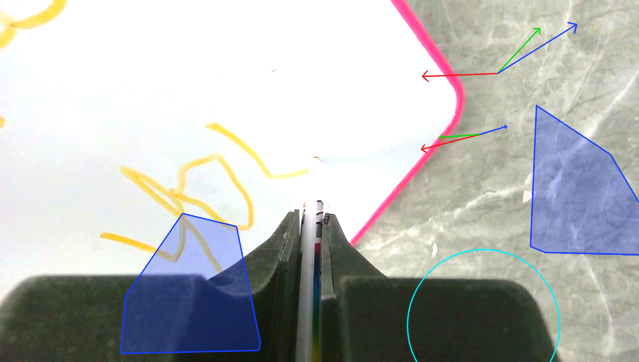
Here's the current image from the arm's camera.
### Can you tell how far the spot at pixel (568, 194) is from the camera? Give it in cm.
22.1

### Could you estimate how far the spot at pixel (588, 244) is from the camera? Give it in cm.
21.6

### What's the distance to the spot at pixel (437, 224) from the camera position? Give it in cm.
24.4

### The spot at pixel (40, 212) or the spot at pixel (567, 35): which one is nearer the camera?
spot at pixel (40, 212)

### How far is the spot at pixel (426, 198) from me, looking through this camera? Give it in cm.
24.8

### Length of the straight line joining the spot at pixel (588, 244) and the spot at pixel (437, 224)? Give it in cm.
9.7

